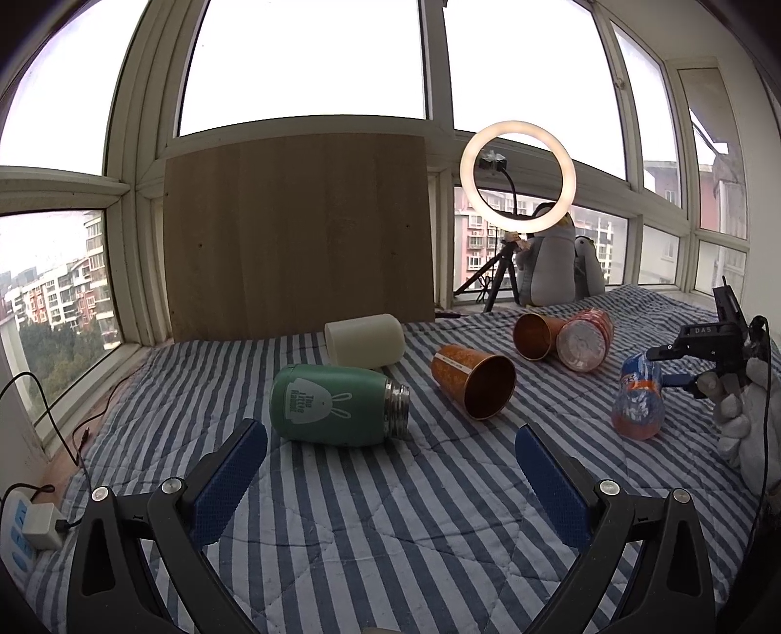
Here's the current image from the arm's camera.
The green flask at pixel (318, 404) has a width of 7 centimetres.
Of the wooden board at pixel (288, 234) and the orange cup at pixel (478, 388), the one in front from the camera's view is the orange cup.
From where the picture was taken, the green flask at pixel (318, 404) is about 24 centimetres away.
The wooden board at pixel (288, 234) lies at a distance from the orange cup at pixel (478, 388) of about 42 centimetres.
